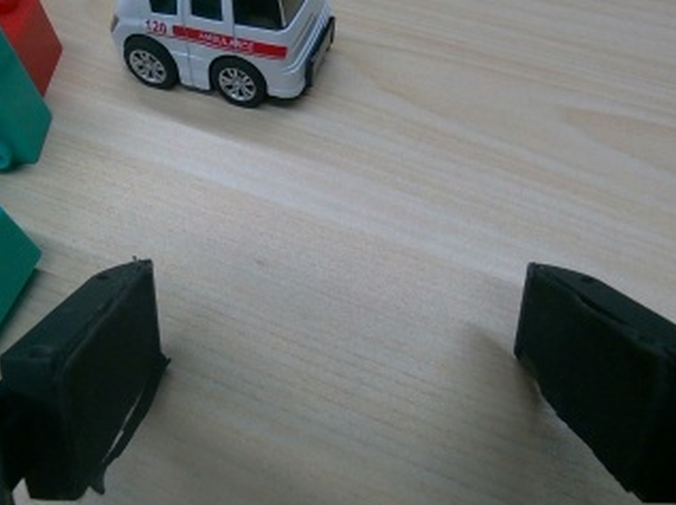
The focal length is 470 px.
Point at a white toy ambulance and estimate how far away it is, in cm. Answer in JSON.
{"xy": [237, 47], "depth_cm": 12.5}
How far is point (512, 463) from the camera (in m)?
0.092
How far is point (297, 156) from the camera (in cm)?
13.1
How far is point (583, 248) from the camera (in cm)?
11.8
